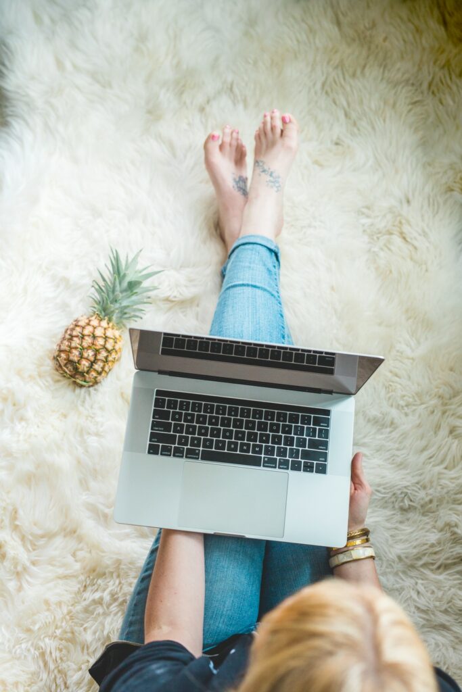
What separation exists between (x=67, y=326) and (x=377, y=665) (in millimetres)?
932

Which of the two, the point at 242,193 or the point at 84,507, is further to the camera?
the point at 242,193

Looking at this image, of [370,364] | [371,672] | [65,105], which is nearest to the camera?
[371,672]

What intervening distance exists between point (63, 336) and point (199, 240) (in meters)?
0.40

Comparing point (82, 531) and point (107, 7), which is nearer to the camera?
point (82, 531)

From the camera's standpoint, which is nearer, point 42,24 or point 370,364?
point 370,364

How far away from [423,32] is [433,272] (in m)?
0.64

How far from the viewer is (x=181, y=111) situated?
4.18 ft

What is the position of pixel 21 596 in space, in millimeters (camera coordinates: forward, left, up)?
(1005, 420, -502)

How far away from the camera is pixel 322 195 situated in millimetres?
1253

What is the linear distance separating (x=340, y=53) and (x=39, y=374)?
1.10m

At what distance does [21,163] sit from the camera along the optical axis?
121 centimetres

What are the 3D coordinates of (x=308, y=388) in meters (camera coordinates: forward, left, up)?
(0.85, -0.13, -0.07)

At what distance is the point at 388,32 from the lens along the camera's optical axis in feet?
4.26

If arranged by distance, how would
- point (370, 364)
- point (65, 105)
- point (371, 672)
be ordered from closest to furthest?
point (371, 672), point (370, 364), point (65, 105)

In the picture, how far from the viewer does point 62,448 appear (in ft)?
3.55

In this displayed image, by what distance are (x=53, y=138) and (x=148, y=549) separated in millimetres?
988

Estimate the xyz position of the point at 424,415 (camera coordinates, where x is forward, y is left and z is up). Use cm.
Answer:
(113, -44, -16)

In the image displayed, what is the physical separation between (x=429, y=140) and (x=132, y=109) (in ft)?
2.48

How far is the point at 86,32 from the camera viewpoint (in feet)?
4.11

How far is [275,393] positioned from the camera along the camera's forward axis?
87 cm

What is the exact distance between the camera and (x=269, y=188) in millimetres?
1219

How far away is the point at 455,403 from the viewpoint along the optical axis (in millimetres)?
1137
